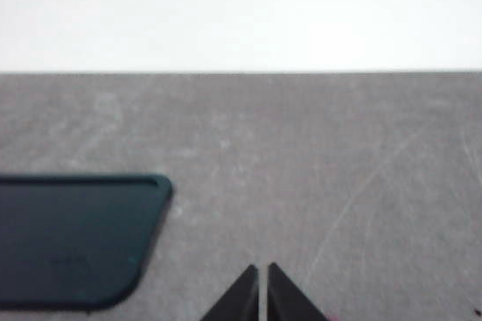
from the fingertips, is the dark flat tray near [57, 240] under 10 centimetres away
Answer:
no
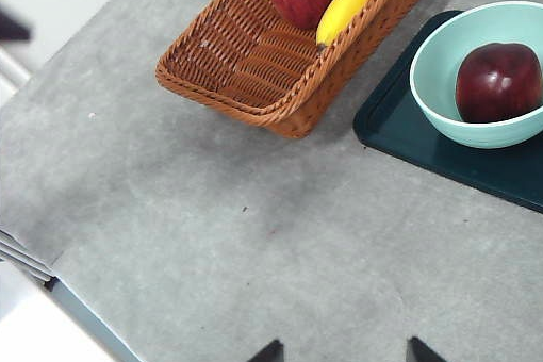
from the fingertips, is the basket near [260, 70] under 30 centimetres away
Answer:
no
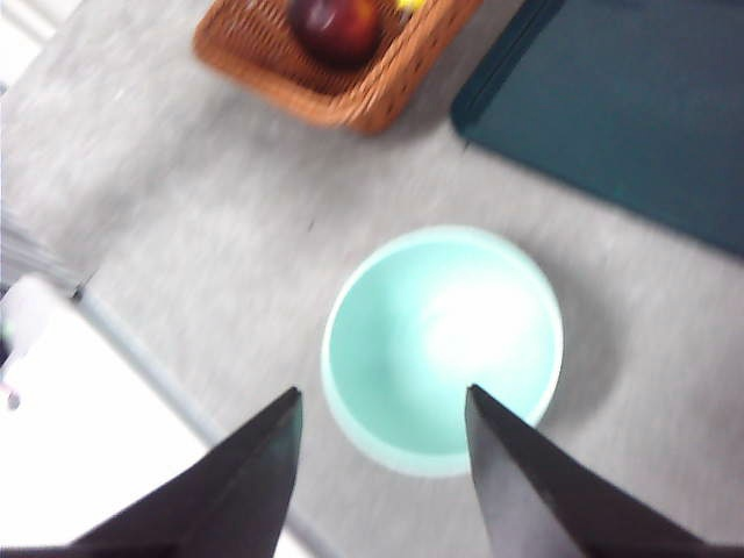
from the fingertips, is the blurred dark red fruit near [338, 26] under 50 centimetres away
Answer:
yes
